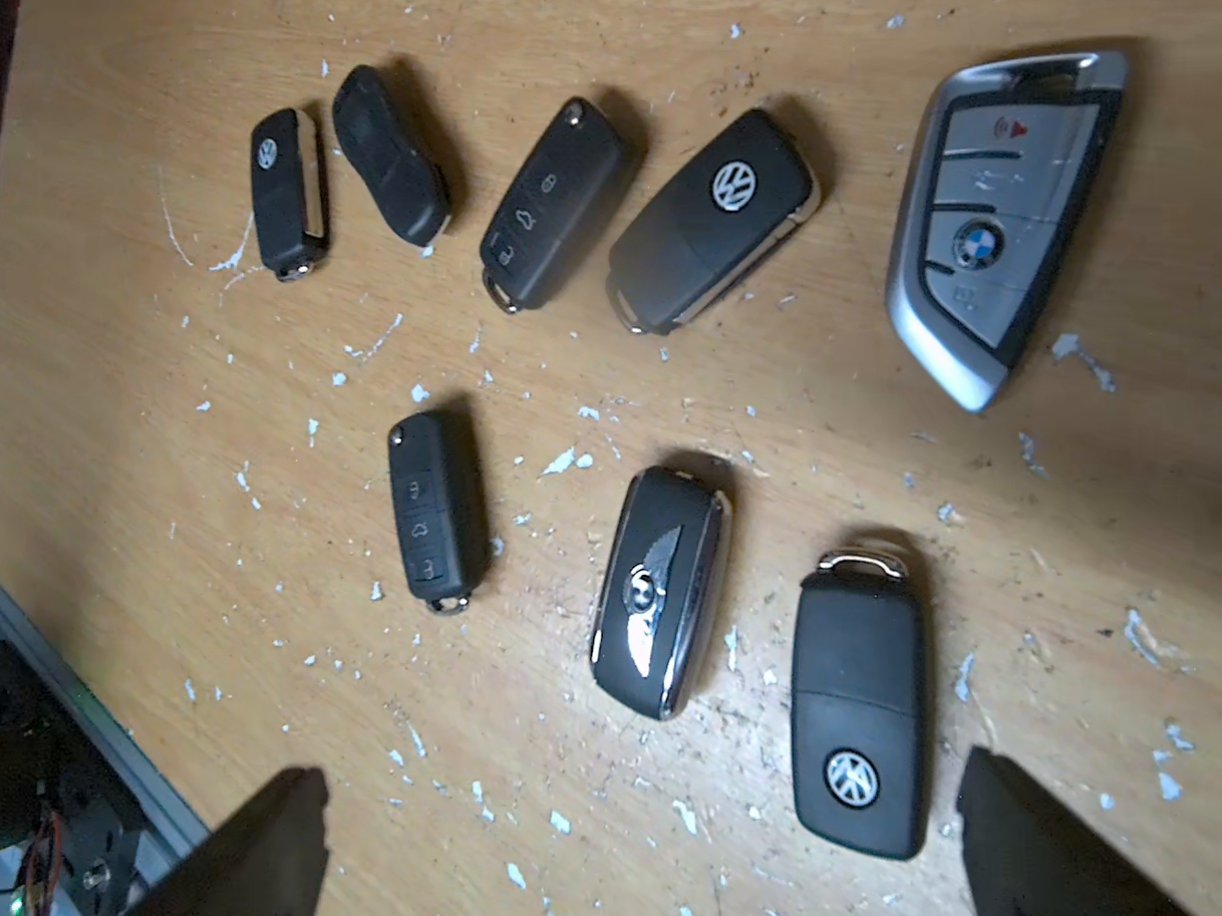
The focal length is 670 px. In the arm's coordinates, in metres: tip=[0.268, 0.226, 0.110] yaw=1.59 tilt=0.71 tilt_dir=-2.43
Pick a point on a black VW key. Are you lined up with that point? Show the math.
Black VW key: pixel (865, 714)
Spot straight below the gripper: (801, 648)
Gap right in the image ≈ 0.016 m
Gap up in the image ≈ -0.013 m
Image right, in the arm's axes = (cos(yaw), sin(yaw)) = (cos(1.59), sin(1.59)) = (-0.019, 1.000)
Image up, in the arm's axes = (-sin(yaw), cos(yaw)) = (-1.000, -0.019)
Move = gap right × image right + gap up × image up = 0.016 × (-0.019, 1.000) + (-0.013) × (-1.000, -0.019) = (0.013, 0.016) m
Goal = tip + move = (0.268, 0.226) + (0.013, 0.016) = (0.281, 0.242) m
Length of the move = √(0.013² + 0.016²) = 0.021 m
Lined up (within 0.02 m)? 0.021 ≥ 0.02, so no
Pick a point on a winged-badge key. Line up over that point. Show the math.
Winged-badge key: pixel (651, 588)
Spot straight below the gripper: (801, 648)
Gap right in the image ≈ -0.042 m
Gap up in the image ≈ 0.010 m
Image right, in the arm's axes = (cos(yaw), sin(yaw)) = (cos(1.59), sin(1.59)) = (-0.019, 1.000)
Image up, in the arm's axes = (-sin(yaw), cos(yaw)) = (-1.000, -0.019)
Move = gap right × image right + gap up × image up = -0.042 × (-0.019, 1.000) + 0.010 × (-1.000, -0.019) = (-0.009, -0.042) m
Goal = tip + move = (0.268, 0.226) + (-0.009, -0.042) = (0.259, 0.184) m
Length of the move = √((-0.009)² + (-0.042)²) = 0.043 m
Lined up before the move (within 0.02 m)? 0.043 ≥ 0.02, so no
